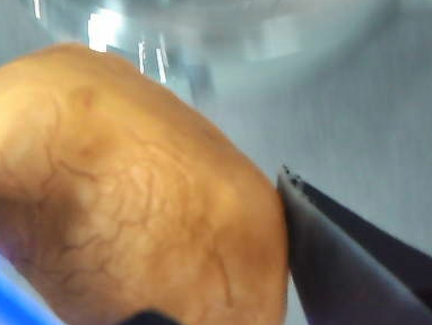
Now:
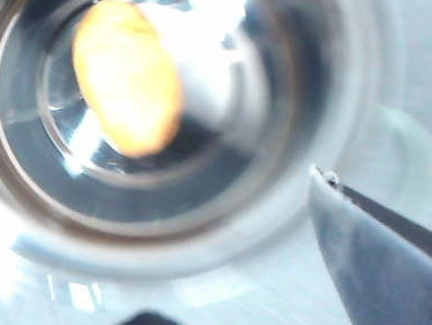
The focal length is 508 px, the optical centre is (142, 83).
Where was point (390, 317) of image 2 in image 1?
on the gripper
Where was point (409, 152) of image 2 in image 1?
out of view
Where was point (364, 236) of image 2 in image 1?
on the gripper
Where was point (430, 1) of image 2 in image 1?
out of view
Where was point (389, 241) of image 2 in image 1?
on the gripper
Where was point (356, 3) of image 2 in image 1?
out of view
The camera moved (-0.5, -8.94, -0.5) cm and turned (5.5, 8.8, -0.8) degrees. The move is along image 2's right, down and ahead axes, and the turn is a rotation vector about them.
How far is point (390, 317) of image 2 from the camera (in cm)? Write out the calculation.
Match in image 1: it moves with the camera, so can't triangulate
Depth by eye: about 9.2 cm
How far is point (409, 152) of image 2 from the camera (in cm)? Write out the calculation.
Match in image 1: out of view, so can't triangulate
Depth by eye: about 37.0 cm
